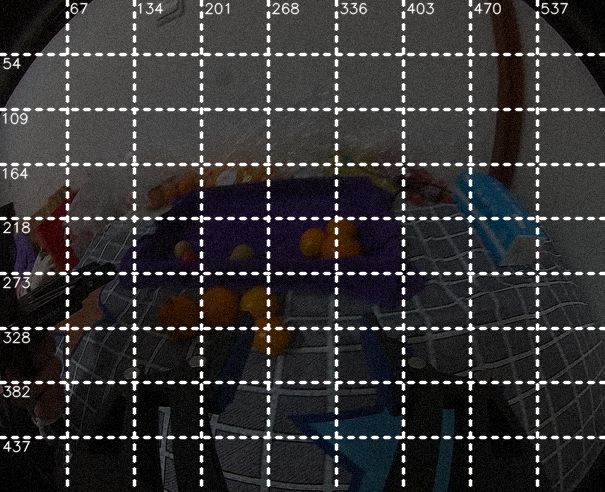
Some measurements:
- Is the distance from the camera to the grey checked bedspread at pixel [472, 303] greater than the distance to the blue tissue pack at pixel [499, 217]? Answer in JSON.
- {"result": false}
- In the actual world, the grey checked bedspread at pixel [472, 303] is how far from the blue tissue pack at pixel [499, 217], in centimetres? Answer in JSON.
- {"result_cm": 13.4}
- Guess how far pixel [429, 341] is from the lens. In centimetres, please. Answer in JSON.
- {"result_cm": 16.9}
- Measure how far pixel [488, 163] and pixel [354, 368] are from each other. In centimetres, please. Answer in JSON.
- {"result_cm": 61.4}
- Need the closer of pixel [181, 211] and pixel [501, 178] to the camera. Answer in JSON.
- {"result": "pixel [181, 211]"}
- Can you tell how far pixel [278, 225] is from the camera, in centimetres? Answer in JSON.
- {"result_cm": 32.9}
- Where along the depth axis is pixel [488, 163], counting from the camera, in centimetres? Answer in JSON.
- {"result_cm": 43.6}
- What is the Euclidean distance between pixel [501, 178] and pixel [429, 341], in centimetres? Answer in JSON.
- {"result_cm": 54.3}
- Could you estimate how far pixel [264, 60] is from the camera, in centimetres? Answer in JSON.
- {"result_cm": 35.3}
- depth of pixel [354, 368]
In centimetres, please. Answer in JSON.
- {"result_cm": 16.9}
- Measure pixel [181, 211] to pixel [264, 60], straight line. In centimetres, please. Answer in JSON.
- {"result_cm": 35.5}
